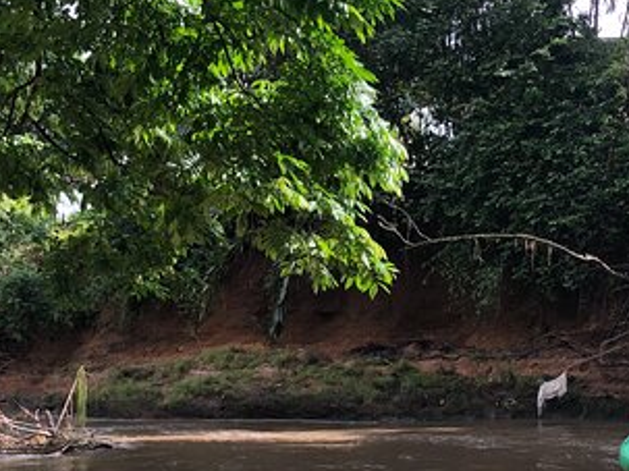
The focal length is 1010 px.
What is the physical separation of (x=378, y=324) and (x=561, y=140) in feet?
25.8

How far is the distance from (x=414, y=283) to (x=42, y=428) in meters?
13.6

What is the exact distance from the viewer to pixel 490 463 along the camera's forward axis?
1500 cm

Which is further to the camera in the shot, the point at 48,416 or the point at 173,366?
the point at 173,366

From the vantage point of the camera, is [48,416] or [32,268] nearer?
[48,416]

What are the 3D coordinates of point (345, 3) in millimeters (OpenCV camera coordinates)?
(206, -1503, 6524)

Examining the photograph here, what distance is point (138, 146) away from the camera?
23.3 feet

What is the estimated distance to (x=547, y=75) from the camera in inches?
998

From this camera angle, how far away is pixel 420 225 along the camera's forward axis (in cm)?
2786

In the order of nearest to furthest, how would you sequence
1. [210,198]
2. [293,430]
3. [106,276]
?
[210,198]
[106,276]
[293,430]

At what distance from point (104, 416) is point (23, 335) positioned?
6.90 m

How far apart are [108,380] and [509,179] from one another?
12.2 metres

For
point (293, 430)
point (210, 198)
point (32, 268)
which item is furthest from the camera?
point (32, 268)

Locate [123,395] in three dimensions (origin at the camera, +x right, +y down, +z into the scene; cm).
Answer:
(-498, 421, 2703)

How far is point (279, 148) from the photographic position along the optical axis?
261 inches

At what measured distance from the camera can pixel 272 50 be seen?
675 centimetres

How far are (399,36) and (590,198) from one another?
6.83 metres

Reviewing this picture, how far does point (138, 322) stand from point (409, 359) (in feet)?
33.9

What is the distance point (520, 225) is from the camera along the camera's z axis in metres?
24.2

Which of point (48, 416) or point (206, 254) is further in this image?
point (206, 254)

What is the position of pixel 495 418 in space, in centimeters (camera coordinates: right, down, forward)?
(414, 419, 2276)

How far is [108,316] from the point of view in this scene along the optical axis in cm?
3278

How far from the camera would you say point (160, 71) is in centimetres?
639
